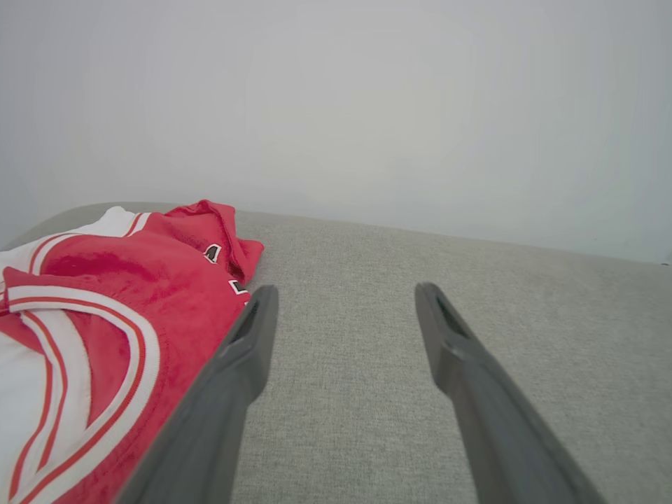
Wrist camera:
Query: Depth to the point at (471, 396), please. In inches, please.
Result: 2.8 in
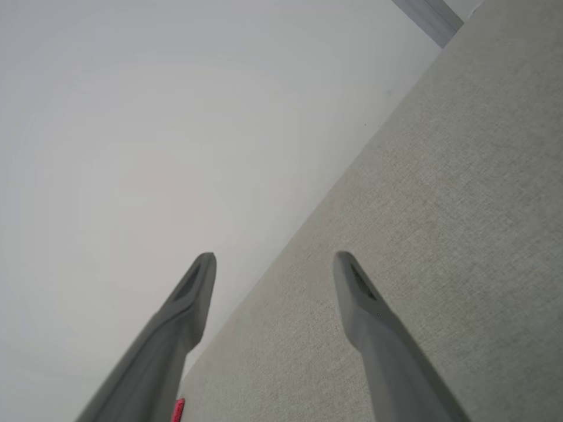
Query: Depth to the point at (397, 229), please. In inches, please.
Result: 10.0 in
